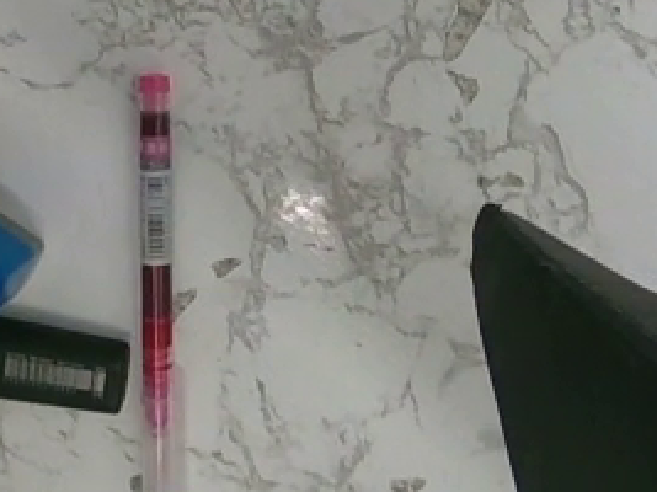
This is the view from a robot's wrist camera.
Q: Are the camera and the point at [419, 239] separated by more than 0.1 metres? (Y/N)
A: Y
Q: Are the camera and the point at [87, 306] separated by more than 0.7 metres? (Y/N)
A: N
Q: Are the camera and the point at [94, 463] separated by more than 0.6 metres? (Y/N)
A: N
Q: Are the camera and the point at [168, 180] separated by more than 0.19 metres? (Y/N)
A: Y
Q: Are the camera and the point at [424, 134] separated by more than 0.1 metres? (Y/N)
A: Y
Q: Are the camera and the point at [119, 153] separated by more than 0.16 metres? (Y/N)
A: Y
